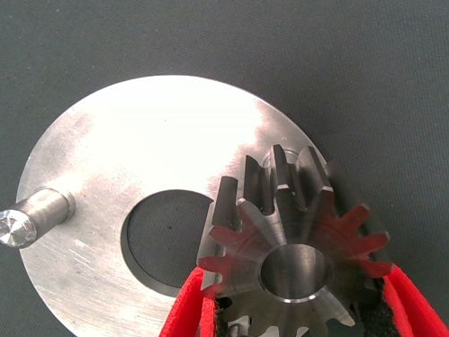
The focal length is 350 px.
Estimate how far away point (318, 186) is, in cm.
6.9
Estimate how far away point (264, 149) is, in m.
0.137
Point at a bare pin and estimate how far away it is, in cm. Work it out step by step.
Location: (32, 216)
Edge pixels: (24, 199), (45, 234)
Size in the image = sqrt((45 - 24)**2 + (234 - 199)**2) = 41 px
Actual size ~ 1.4 cm
Distance = focal length * actual size / size in the image = 350 * 1.4 / 41 = 12.0 cm
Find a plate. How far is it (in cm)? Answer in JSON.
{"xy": [149, 132], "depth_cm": 13.3}
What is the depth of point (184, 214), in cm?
15.0
